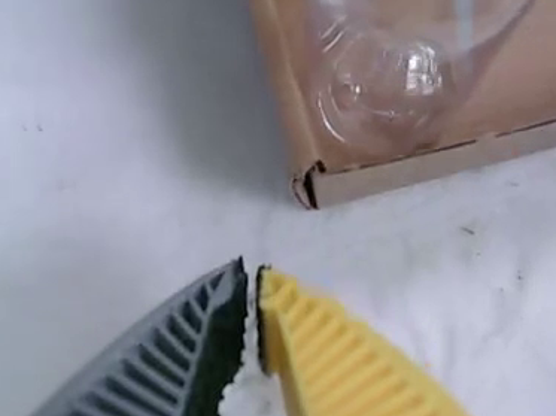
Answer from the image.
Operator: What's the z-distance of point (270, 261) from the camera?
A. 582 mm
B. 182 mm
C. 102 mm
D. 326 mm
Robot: B.
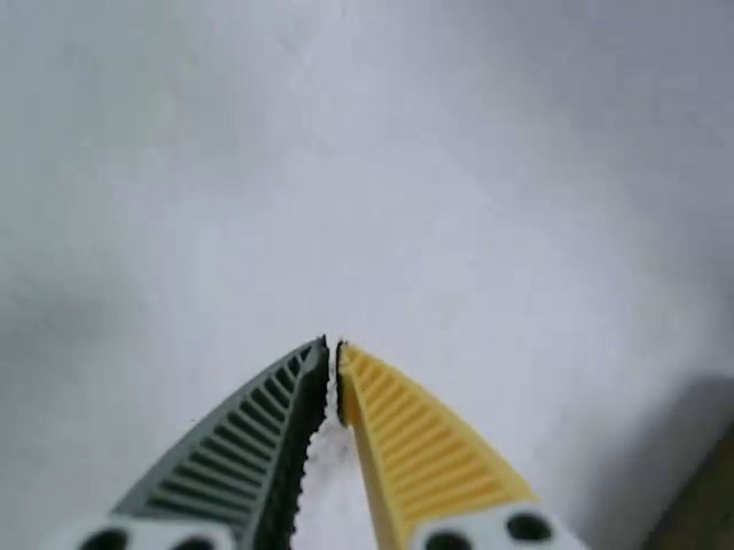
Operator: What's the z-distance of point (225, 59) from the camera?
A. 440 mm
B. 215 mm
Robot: B.
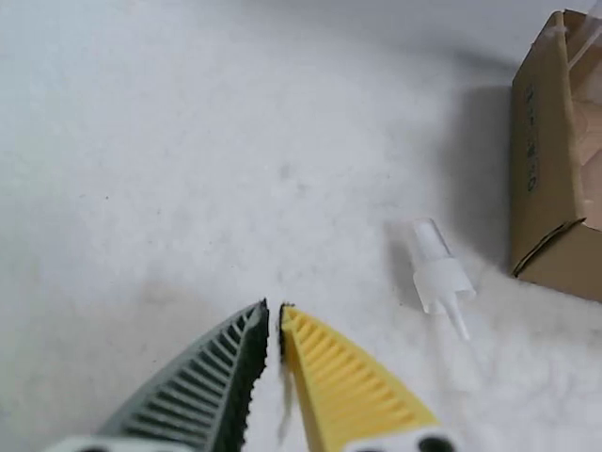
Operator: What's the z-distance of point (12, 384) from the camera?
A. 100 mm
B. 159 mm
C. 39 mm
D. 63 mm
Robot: B.
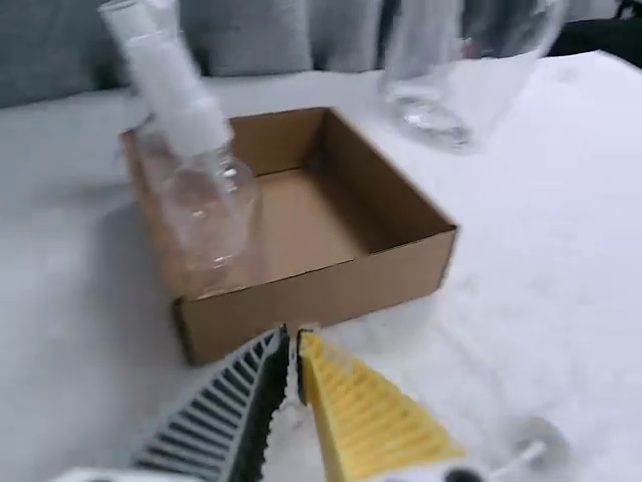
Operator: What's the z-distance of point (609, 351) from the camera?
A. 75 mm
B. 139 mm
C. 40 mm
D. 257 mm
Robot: D.
